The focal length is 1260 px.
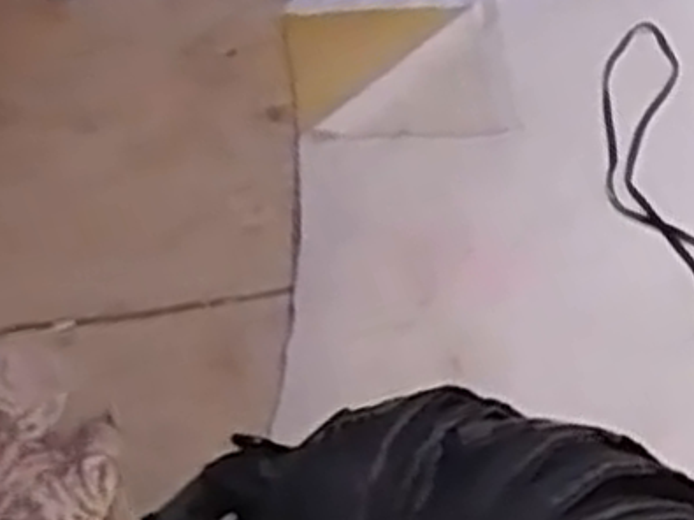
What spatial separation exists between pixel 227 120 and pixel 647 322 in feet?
1.618

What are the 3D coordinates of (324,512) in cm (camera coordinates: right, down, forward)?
(-0.9, 12.1, 62.5)

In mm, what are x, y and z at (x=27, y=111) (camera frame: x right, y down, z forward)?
(-338, -162, 1406)

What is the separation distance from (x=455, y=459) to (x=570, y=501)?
0.207ft

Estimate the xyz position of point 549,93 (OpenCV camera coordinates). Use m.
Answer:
(0.206, -0.170, 1.262)

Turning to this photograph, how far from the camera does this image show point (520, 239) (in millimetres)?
1147

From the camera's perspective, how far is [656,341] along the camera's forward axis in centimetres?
105.1

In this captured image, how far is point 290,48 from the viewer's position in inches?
53.19

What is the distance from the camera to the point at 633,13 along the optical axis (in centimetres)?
132.1

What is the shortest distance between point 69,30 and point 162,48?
0.126 meters

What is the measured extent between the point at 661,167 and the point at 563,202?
0.109m

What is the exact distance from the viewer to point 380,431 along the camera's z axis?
0.666 meters

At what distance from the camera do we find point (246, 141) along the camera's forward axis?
1295 mm

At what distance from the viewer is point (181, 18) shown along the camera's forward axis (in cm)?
142.9

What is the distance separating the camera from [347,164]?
1.233m

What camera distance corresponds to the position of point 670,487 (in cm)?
64.3

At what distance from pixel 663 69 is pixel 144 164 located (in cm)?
54.0
